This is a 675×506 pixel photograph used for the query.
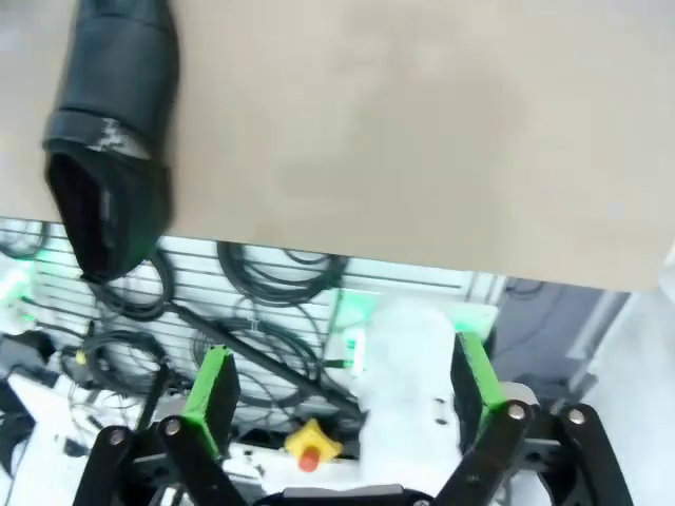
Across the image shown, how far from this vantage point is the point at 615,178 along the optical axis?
0.26 metres

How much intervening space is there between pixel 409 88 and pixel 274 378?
0.55m

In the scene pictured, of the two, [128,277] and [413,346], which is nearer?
[413,346]

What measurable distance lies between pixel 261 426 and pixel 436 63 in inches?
28.57

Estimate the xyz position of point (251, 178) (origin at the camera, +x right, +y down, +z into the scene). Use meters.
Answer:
(-0.071, -0.069, 0.304)

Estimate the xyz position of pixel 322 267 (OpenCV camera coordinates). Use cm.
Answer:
(-2.2, 0.6, 51.8)

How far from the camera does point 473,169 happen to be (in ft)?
0.92

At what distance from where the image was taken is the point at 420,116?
0.26 m

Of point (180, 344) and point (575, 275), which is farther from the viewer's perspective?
point (180, 344)

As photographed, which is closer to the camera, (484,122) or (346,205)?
(484,122)

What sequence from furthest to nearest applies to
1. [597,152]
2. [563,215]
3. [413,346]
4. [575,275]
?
[413,346], [575,275], [563,215], [597,152]

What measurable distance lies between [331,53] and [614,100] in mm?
226

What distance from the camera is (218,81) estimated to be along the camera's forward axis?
0.26 m

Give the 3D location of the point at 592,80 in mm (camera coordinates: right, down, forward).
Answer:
(195, -140, 224)

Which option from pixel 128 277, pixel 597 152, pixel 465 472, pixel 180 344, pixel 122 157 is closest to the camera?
pixel 465 472

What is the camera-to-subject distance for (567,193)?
0.28 metres

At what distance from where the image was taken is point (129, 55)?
0.21 m

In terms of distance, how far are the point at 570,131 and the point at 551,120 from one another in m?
0.02

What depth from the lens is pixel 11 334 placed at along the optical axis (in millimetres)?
640

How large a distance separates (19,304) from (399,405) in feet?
2.39

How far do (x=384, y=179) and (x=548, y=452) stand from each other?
241 millimetres

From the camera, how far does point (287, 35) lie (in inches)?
9.40

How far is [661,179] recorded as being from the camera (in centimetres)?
25.4
